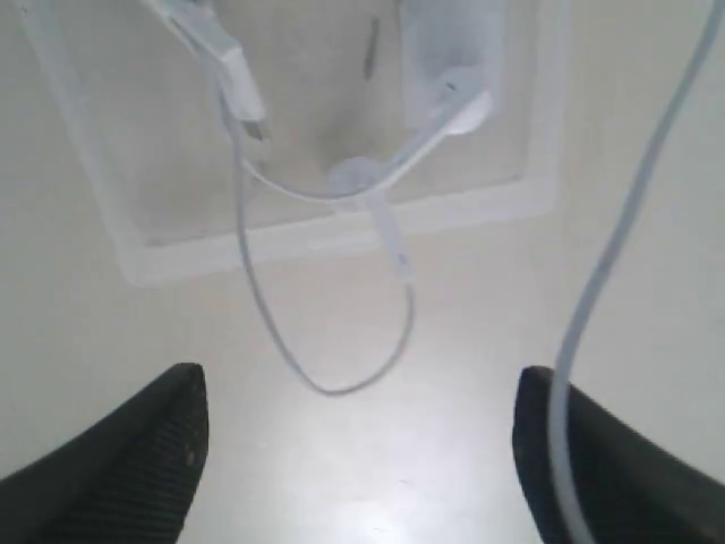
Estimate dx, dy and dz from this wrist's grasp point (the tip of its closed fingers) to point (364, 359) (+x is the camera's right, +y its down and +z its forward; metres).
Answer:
(0.002, 0.004, 0.062)

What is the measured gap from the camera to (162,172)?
0.138 m

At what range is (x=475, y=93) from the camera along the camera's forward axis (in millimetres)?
137

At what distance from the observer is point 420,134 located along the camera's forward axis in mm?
141

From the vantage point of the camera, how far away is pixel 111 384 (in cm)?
17.3

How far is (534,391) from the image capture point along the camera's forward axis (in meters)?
0.108

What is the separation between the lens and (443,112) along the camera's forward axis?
139mm

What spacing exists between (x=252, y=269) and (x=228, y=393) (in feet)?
0.164

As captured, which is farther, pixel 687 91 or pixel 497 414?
pixel 497 414

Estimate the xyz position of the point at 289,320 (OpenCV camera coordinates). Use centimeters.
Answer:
(-2.1, 2.1, 16.8)

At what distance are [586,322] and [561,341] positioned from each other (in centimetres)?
1.0

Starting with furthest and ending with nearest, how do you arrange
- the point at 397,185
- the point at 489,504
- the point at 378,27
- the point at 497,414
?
1. the point at 489,504
2. the point at 497,414
3. the point at 397,185
4. the point at 378,27

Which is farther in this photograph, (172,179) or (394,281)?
(394,281)

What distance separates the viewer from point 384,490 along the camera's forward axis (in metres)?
0.223

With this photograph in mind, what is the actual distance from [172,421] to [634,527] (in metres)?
0.073

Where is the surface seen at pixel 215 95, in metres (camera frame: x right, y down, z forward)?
(-0.033, -0.036, 0.130)

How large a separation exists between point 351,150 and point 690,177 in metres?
0.097

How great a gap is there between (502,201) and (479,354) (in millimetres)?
58

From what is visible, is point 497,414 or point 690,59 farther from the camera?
point 497,414

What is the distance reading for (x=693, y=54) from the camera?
138 millimetres

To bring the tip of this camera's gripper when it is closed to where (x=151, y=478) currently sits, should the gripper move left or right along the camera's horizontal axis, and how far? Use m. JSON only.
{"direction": "left", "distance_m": 0.033}

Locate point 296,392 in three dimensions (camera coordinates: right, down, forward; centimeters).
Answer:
(-2.1, 4.7, 18.6)

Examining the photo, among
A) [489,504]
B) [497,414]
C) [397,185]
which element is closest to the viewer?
[397,185]

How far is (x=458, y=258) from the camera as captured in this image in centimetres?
16.4

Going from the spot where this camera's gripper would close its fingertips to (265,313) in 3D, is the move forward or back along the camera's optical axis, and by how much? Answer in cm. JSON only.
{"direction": "forward", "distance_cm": 4.6}

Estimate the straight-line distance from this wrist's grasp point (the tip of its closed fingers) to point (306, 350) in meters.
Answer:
0.058
